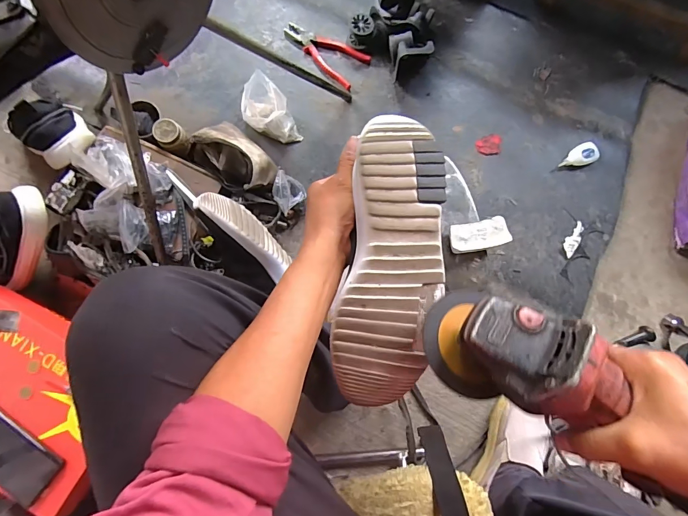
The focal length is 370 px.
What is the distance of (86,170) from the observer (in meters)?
0.578

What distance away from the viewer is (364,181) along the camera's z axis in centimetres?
34.6

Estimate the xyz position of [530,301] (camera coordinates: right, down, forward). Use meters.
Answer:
(0.372, 0.086, 0.740)

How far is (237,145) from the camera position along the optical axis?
0.628 m

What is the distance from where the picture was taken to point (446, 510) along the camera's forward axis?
0.421 m

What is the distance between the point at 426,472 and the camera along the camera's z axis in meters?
0.467

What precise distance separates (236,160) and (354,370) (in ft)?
1.532

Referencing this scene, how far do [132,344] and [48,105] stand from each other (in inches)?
20.77

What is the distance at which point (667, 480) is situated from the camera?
0.765 ft

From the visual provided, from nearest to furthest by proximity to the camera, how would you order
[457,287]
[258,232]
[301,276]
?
1. [301,276]
2. [457,287]
3. [258,232]

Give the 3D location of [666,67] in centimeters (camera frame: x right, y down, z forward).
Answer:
(68.5, -40.6, 78.8)

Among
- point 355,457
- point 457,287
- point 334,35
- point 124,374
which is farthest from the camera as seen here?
point 334,35

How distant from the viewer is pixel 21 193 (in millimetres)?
566

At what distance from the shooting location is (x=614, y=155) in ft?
2.524

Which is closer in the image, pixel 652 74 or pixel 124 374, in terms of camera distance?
pixel 124 374

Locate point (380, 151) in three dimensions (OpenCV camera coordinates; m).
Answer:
(0.034, -0.101, 0.350)

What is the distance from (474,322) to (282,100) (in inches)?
21.33

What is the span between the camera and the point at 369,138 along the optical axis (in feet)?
1.154

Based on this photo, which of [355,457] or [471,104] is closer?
[355,457]

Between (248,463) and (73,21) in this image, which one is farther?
(73,21)

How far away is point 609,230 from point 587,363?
0.636 meters

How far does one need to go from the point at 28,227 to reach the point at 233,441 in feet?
1.841

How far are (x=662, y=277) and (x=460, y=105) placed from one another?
1.791ft
